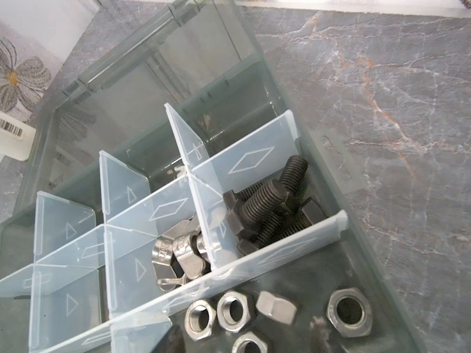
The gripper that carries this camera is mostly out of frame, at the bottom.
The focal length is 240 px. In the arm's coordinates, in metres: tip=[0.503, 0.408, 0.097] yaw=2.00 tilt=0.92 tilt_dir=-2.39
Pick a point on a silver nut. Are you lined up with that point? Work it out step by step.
Silver nut: pixel (348, 313)
Going straight down, the gripper lands at: (285, 326)
Error right in the picture ≈ 0.040 m
Error up in the picture ≈ 0.007 m
Picture right, in the arm's axes = (cos(yaw), sin(yaw)) = (cos(2.00), sin(2.00)) = (-0.416, 0.909)
Picture up, in the arm's axes = (-sin(yaw), cos(yaw)) = (-0.909, -0.416)
Move = error right × picture right + error up × picture up = 0.040 × (-0.416, 0.909) + 0.007 × (-0.909, -0.416) = (-0.023, 0.033) m
Goal = tip + move = (0.503, 0.408) + (-0.023, 0.033) = (0.480, 0.441) m
Distance to move = √((-0.023)² + 0.033²) = 0.040 m
Lined up (within 0.02 m)? 0.040 ≥ 0.02, so no
